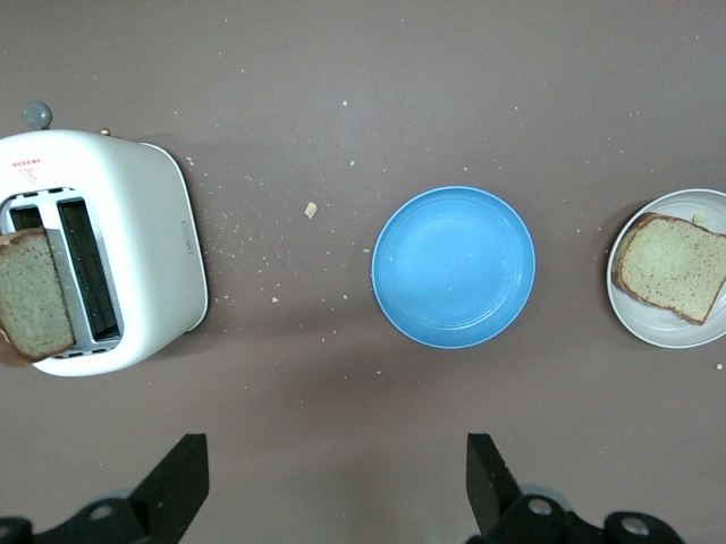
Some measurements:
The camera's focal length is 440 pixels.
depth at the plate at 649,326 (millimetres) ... 562
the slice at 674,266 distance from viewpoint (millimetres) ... 536
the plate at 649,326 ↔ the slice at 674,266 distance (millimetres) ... 82
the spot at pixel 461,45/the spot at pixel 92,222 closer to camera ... spot at pixel 92,222
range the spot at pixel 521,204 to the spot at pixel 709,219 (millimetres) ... 236
